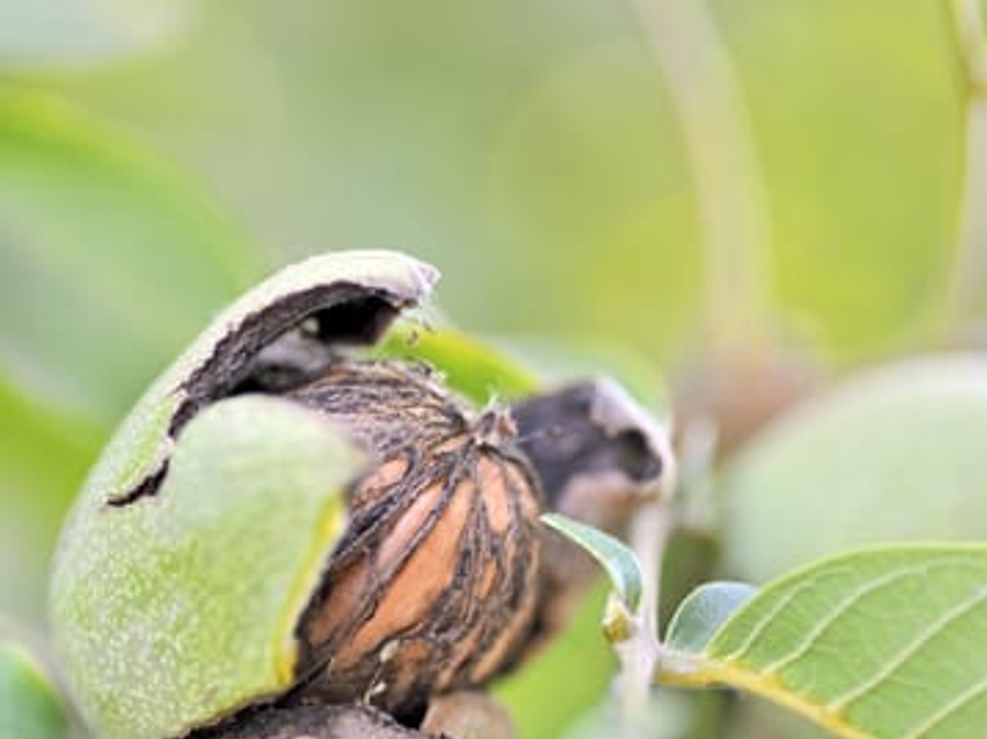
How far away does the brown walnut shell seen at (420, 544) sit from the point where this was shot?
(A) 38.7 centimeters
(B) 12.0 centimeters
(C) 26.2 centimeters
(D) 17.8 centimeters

C

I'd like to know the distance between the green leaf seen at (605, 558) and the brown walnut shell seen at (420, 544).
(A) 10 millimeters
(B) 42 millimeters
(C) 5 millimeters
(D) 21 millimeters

D

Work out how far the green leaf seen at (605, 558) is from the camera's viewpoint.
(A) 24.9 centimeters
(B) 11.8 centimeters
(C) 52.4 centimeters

A

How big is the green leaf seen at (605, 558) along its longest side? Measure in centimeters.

1.0 centimeters

